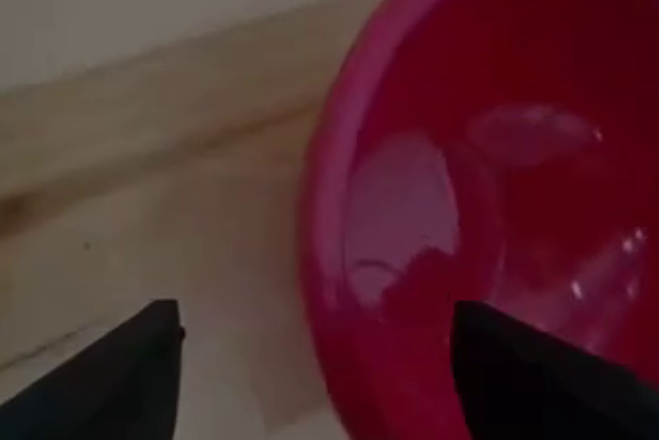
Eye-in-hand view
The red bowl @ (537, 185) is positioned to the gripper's right.
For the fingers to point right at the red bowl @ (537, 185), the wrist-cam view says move up.
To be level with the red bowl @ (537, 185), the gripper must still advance 0.051m.
